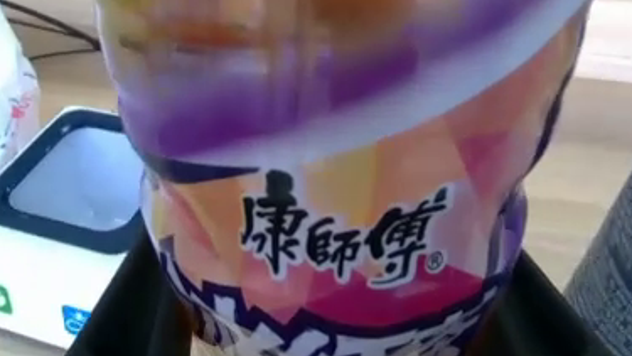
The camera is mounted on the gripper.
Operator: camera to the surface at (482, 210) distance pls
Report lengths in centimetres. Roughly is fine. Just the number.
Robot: 7
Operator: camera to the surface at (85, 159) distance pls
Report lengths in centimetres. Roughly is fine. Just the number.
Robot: 28
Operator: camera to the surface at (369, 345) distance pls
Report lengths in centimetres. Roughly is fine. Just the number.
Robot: 8
